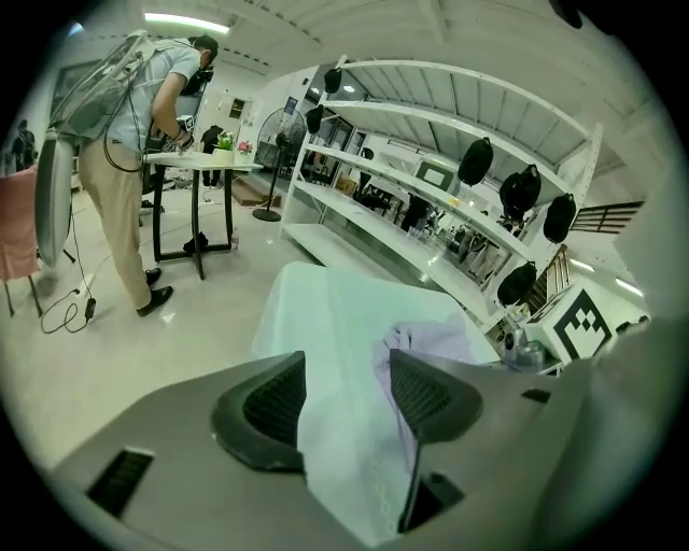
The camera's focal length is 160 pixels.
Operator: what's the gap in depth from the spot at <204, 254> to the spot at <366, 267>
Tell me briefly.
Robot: My estimate is 0.52 metres.
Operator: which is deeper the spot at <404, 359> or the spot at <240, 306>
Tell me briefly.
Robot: The farther one is the spot at <240, 306>.
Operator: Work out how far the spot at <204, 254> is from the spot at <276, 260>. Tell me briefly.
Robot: My estimate is 0.62 metres.
